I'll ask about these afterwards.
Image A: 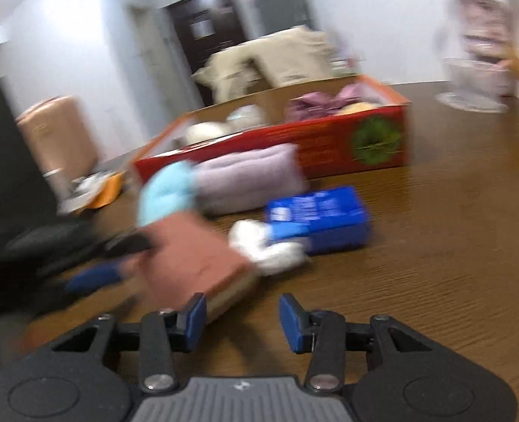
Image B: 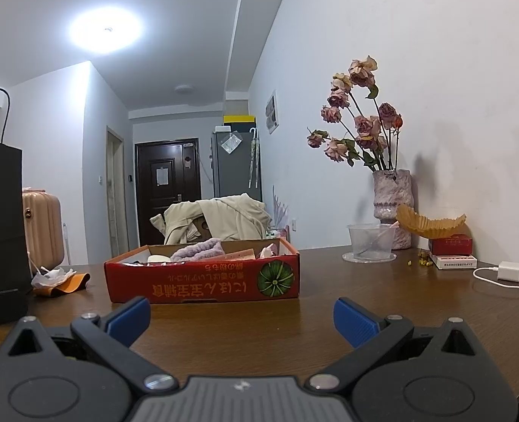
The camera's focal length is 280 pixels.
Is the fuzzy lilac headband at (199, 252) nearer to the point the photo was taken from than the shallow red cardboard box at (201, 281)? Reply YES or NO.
NO
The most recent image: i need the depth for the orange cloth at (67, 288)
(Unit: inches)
19.0
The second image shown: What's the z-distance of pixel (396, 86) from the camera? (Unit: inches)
32.6
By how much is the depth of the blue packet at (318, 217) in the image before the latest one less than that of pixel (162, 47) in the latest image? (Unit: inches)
98.7
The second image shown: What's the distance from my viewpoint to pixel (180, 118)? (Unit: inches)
189.9
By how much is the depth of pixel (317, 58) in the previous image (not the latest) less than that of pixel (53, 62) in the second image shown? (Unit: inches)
49.7
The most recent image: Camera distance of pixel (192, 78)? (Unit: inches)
142.7
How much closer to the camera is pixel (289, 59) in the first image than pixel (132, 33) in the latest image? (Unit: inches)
48.4
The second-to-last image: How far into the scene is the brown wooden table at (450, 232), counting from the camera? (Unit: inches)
7.4
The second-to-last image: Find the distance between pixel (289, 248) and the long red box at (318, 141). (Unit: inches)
5.0
